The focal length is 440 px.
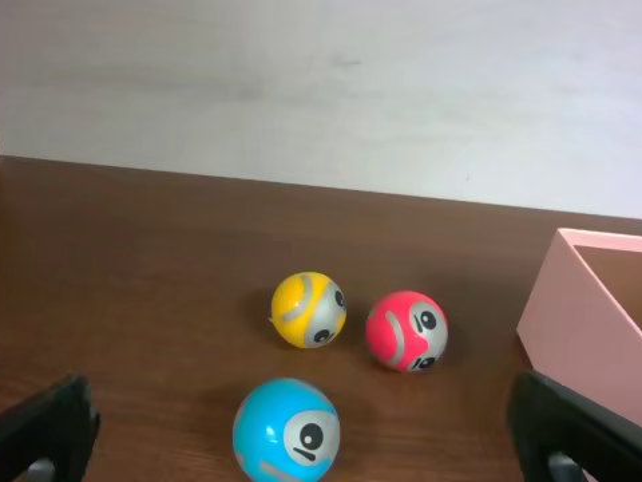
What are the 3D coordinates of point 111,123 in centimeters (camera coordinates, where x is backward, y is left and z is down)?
(-64.0, 31.5, -17.6)

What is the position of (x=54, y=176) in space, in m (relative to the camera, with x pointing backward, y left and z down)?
(-0.621, 0.392, -0.095)

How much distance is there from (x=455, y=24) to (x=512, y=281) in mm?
319

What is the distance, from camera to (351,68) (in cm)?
57.1

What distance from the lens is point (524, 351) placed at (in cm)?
36.5

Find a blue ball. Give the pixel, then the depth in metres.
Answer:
(288, 429), 0.219 metres

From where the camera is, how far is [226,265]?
1.463 feet

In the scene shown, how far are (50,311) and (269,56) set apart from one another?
405 millimetres

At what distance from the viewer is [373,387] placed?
0.320 meters

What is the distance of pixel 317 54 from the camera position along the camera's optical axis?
56.7 cm

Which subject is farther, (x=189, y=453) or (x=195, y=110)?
(x=195, y=110)

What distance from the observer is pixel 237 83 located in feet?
1.950

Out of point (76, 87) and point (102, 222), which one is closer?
point (102, 222)

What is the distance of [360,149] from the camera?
24.41 inches

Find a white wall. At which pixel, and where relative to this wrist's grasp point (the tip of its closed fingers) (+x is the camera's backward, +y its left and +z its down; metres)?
(345, 81), offset (-0.483, -0.036, -0.246)

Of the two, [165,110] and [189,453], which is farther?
[165,110]

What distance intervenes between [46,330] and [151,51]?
0.410m

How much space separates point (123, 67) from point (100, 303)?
1.244ft

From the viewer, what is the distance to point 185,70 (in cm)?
59.3
